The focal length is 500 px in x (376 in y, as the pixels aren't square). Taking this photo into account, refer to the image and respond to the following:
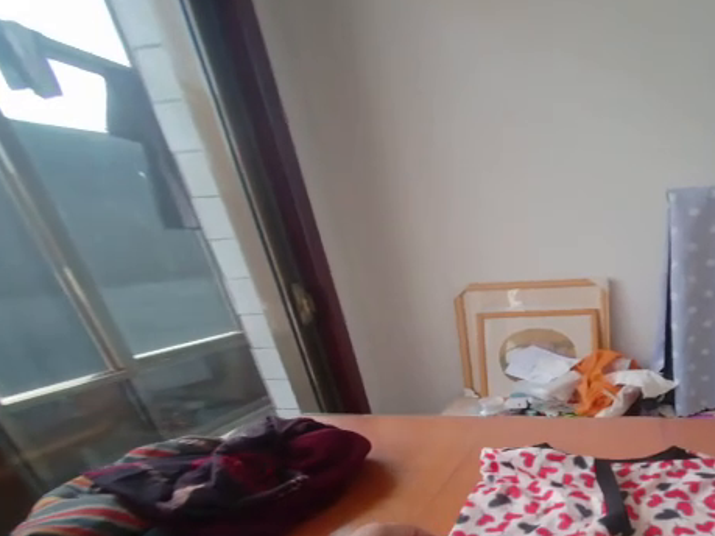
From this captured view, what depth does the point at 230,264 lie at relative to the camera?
1659mm

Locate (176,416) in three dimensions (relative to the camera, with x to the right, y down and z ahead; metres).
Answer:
(-0.619, 0.677, 1.887)

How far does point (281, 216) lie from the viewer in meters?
1.52

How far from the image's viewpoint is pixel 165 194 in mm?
2743

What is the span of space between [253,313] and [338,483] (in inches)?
44.18

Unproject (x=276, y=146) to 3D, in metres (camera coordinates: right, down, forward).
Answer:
(-0.162, -0.357, 1.531)

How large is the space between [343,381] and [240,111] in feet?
2.94

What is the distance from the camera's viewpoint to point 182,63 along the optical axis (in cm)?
147.1

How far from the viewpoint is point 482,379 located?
5.168 feet

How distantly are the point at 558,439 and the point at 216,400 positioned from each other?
170.2 centimetres

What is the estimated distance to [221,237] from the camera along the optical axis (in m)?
1.63

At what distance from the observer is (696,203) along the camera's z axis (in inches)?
42.51

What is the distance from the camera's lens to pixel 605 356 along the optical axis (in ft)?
4.15

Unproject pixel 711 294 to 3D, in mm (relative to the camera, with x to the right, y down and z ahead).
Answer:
(848, 38, 1095)

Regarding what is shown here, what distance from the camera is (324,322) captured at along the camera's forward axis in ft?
5.09

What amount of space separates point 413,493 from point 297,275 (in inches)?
40.53
